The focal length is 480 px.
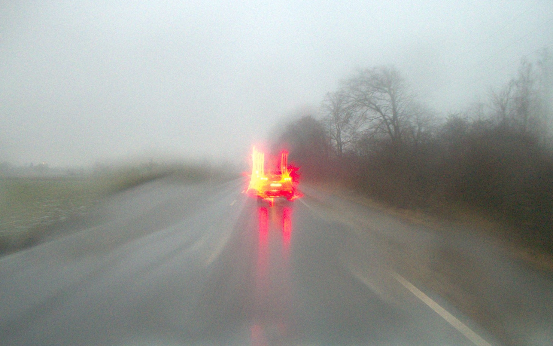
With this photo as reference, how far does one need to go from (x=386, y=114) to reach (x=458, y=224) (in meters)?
26.7

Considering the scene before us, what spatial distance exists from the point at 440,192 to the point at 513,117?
39.0m

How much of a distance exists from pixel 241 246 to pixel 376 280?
373 centimetres

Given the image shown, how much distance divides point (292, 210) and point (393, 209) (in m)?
4.61

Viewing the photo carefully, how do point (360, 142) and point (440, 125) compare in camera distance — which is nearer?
point (440, 125)

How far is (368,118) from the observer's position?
42.1m

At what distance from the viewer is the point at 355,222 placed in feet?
50.5

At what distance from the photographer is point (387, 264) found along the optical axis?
318 inches

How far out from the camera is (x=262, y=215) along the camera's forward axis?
72.7ft

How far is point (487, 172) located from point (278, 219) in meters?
9.60

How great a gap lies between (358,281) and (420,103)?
32257mm

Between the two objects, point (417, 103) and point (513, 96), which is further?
point (513, 96)

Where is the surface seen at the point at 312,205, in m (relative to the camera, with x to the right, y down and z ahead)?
(1.58, 1.36, 21.39)

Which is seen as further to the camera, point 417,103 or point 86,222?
point 417,103

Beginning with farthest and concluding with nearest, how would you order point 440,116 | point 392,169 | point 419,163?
point 440,116 → point 392,169 → point 419,163

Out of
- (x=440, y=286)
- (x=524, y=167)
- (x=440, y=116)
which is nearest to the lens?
(x=440, y=286)

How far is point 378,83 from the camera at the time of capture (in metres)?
38.8

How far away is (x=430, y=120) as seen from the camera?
37.2 meters

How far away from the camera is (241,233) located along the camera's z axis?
39.3 ft

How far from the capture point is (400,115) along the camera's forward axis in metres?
39.9

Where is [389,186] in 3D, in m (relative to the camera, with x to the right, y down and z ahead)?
(6.25, 0.71, 26.80)

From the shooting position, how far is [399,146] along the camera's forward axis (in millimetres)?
22573

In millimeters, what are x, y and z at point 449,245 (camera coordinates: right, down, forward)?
(4063, 1624, 11349)
